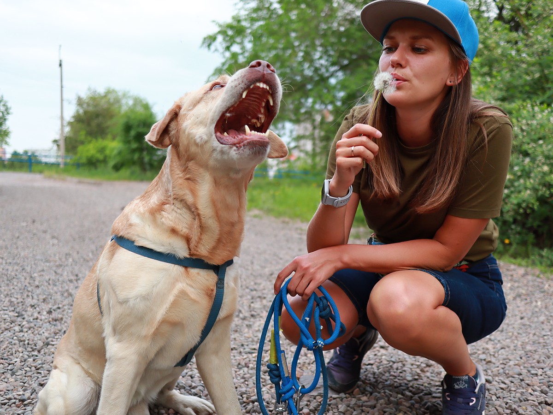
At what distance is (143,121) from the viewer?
1956 cm

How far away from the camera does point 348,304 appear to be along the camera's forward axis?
91.7 inches

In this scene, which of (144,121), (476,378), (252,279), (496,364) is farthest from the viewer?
(144,121)

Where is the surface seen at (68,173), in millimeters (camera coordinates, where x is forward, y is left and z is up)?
(23156, 10600, 1729)

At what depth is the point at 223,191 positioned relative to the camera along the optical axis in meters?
2.04

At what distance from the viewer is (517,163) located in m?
6.17

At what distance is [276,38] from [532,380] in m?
11.4

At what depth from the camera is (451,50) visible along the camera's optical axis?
6.84 ft

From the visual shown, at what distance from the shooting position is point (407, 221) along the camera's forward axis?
2359mm

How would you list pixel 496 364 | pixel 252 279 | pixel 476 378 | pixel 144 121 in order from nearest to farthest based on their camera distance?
pixel 476 378
pixel 496 364
pixel 252 279
pixel 144 121

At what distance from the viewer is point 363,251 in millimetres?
2184

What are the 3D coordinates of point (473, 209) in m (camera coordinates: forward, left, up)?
(2.10, -0.91, -0.01)

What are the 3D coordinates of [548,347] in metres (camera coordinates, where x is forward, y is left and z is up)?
(3.42, -2.05, -1.06)

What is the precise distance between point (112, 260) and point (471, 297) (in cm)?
165

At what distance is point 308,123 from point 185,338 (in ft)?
39.3

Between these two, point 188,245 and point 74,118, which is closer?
point 188,245

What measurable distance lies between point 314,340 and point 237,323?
5.42ft

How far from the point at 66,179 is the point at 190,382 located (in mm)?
19088

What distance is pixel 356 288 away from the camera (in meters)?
2.39

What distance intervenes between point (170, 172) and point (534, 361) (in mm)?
2772

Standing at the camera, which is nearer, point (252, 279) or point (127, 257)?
point (127, 257)

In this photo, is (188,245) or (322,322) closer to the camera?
(188,245)

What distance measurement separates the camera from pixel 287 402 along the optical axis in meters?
1.97
